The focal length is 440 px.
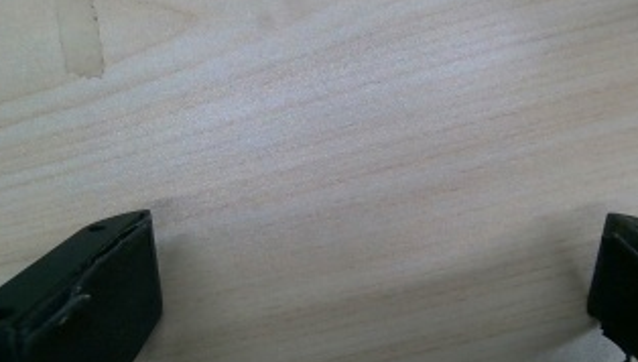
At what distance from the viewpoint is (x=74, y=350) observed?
6.3 cm

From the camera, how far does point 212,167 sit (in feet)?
0.334

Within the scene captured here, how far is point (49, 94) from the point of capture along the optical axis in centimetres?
10.7

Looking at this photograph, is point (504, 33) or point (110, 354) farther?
point (504, 33)

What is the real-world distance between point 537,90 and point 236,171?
73 millimetres

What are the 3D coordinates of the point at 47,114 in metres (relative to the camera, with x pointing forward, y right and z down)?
(0.106, -0.064, -0.015)

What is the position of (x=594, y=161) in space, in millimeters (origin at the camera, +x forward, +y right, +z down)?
(100, 64, -4)

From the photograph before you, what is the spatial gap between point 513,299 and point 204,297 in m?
0.068

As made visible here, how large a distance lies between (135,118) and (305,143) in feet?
0.132

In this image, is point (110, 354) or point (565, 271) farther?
point (565, 271)

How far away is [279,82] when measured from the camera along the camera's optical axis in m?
0.106

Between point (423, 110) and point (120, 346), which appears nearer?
point (120, 346)

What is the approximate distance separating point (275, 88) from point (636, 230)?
0.257 feet

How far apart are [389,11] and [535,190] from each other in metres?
0.055

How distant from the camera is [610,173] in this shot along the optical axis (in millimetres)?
99

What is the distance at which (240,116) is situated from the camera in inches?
4.10

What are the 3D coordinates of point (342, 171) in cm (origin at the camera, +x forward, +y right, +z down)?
(10.1, 0.5, -0.2)

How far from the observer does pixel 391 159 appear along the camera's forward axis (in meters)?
0.101

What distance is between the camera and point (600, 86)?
103 mm

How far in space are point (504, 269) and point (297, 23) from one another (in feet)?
0.246

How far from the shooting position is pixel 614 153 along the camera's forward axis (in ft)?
0.327
